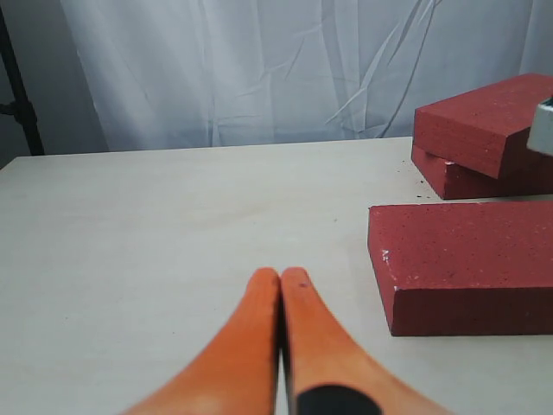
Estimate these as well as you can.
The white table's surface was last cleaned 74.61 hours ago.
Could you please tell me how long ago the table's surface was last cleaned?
74.61 hours ago
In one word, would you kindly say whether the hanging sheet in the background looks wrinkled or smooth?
Wrinkled
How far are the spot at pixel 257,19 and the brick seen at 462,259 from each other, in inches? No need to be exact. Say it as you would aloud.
Eighteen inches
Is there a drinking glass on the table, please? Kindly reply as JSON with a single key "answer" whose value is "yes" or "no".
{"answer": "no"}
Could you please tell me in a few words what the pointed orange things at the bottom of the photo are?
Gripper fingers
